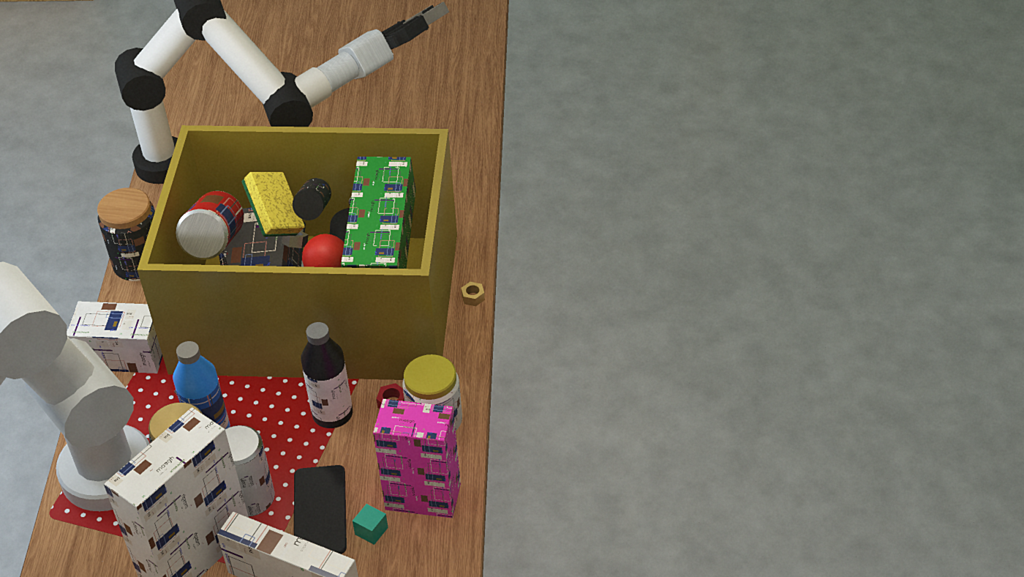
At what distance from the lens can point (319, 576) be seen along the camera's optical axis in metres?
1.967

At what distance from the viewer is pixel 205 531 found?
203.6cm

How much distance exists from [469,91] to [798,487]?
0.941 meters

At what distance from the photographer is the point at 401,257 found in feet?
7.242

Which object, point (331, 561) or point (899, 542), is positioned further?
point (899, 542)

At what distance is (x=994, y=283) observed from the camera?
3241mm

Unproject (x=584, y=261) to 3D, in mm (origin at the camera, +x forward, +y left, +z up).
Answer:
(3325, -153, 56)

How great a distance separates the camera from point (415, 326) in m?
2.207

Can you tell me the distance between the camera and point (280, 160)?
93.96 inches

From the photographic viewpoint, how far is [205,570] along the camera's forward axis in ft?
6.815

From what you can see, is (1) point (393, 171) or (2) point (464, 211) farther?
(2) point (464, 211)

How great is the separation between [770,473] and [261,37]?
48.35 inches

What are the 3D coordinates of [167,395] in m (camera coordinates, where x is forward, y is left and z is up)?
(2.290, 0.498, -0.154)

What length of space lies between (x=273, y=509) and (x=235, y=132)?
576mm

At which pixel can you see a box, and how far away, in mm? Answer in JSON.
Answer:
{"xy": [177, 499], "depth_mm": 1951}

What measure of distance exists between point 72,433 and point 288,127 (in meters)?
0.584

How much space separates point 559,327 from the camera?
125.97 inches

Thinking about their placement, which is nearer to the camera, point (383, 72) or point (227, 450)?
point (227, 450)
